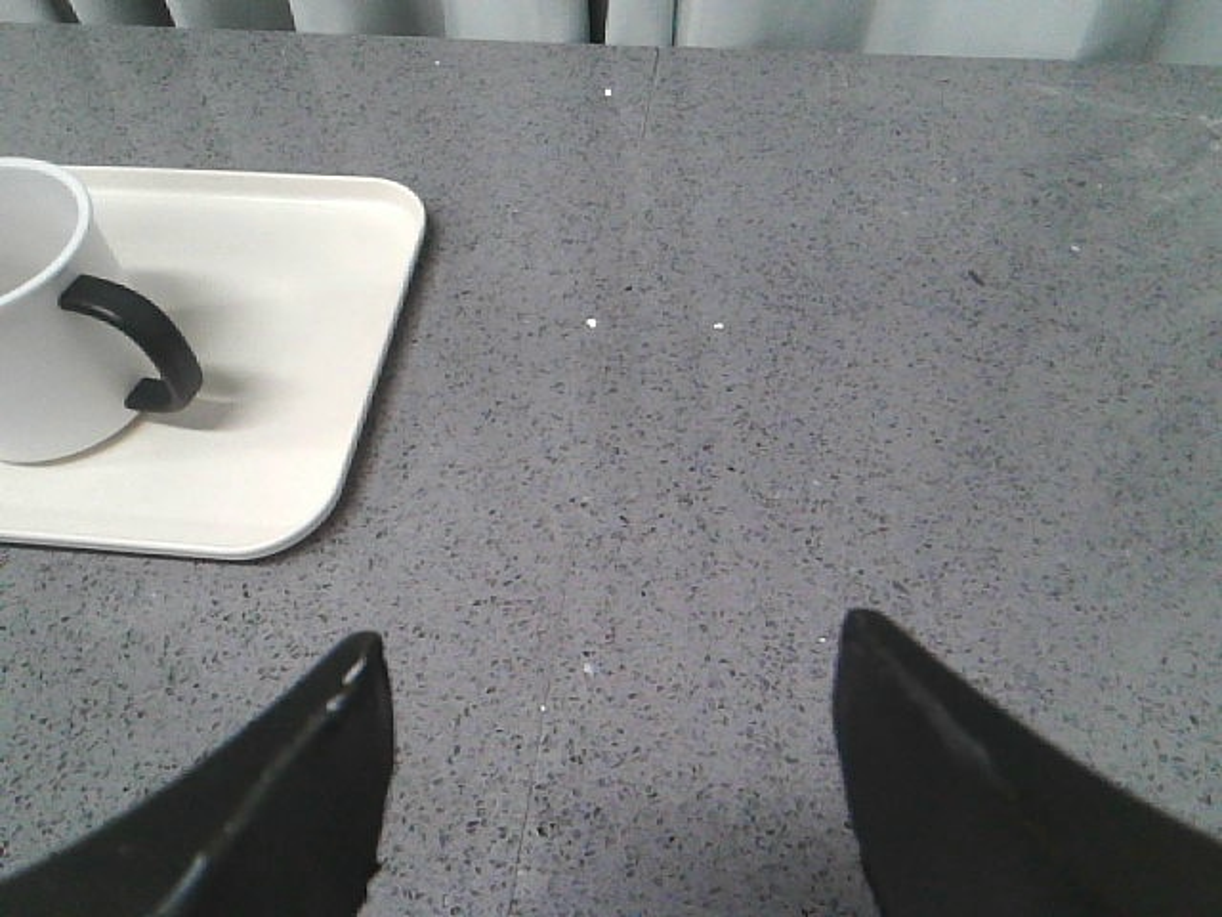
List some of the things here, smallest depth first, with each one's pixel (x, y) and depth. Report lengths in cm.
white mug: [83, 354], 35.9 cm
white tray: [287, 291], 44.7 cm

